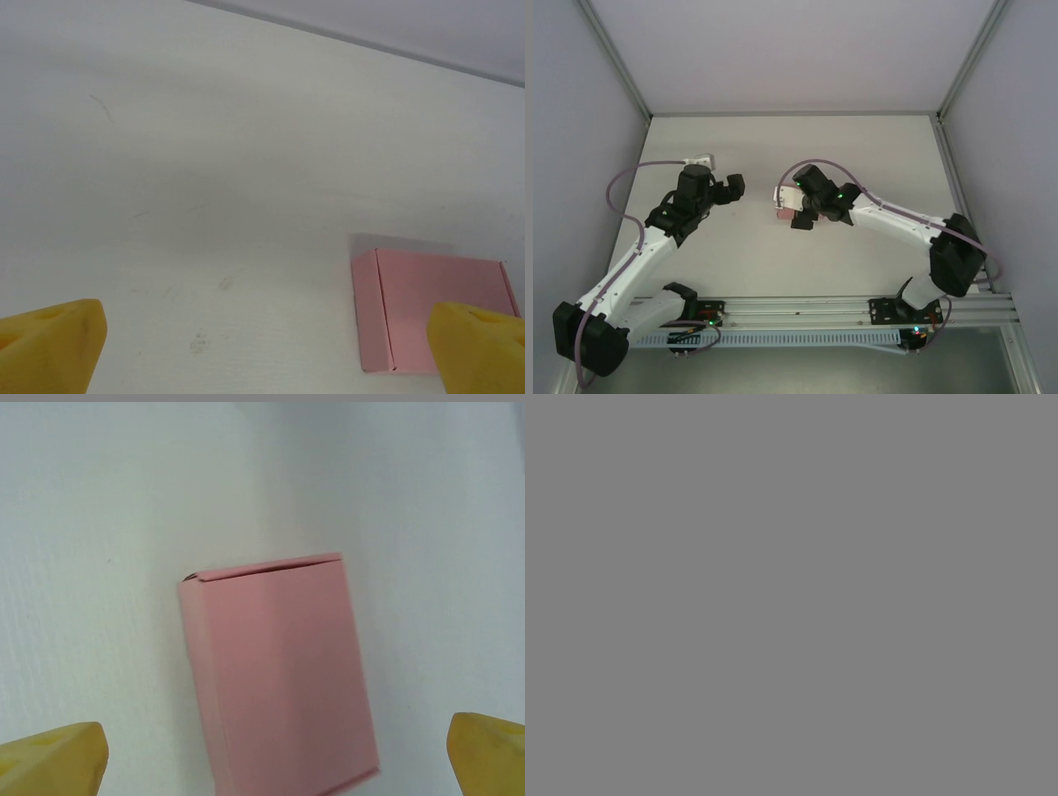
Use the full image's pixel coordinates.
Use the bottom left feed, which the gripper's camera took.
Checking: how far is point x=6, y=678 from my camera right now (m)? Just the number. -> 0.181
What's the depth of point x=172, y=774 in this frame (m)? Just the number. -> 0.212
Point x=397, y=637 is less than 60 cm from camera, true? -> yes
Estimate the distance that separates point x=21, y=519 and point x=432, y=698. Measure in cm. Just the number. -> 34.3
